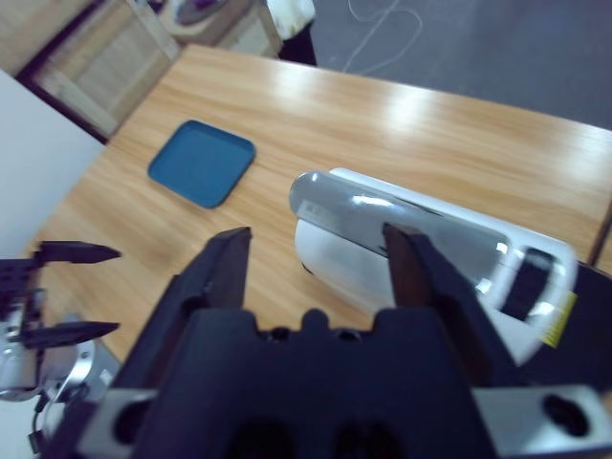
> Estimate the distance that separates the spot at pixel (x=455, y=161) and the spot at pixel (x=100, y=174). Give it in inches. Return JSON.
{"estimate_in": 30.8}
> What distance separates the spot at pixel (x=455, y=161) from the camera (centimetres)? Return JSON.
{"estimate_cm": 45.6}
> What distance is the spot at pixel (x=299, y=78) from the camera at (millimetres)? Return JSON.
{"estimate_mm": 622}
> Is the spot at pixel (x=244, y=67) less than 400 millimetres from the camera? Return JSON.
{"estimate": false}
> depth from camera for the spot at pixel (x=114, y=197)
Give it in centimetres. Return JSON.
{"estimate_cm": 64.3}
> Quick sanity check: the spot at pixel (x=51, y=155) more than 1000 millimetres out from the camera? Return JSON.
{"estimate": false}
